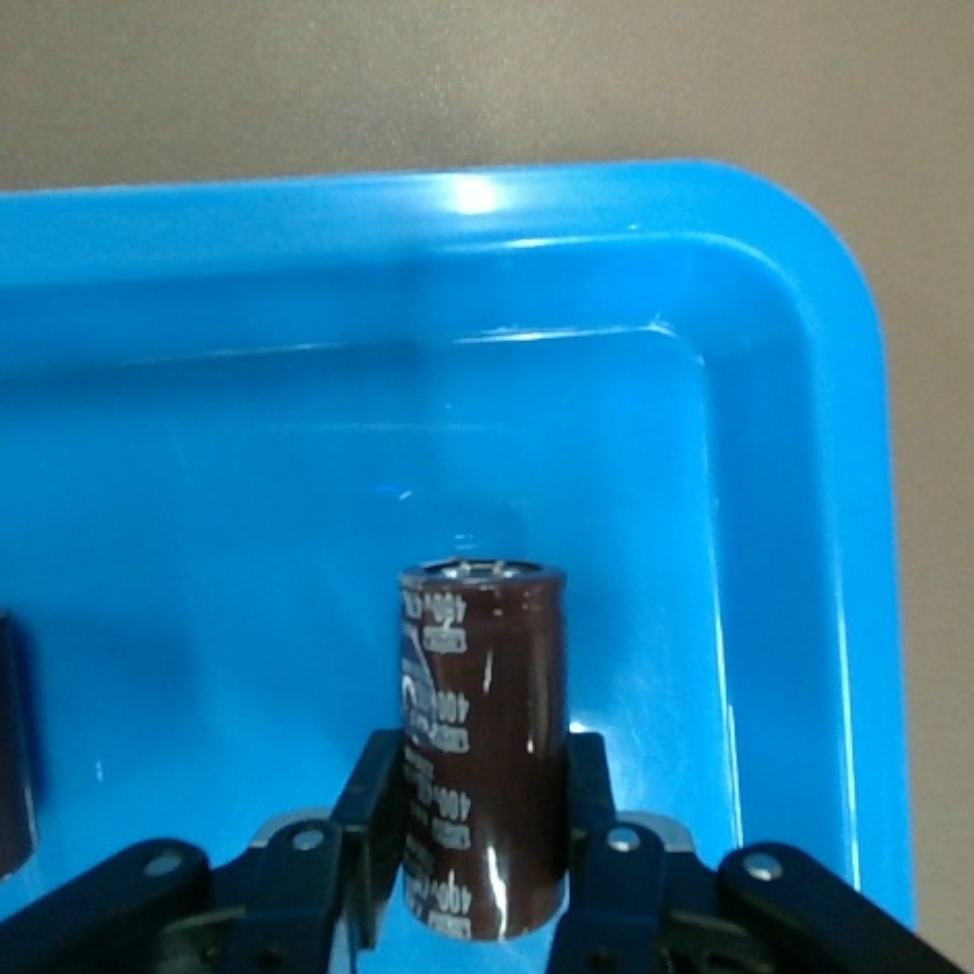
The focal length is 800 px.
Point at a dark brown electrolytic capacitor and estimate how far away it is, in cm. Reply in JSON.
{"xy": [481, 704], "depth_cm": 12.7}
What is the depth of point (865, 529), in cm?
14.6
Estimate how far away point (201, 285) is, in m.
0.13
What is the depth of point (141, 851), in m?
0.11
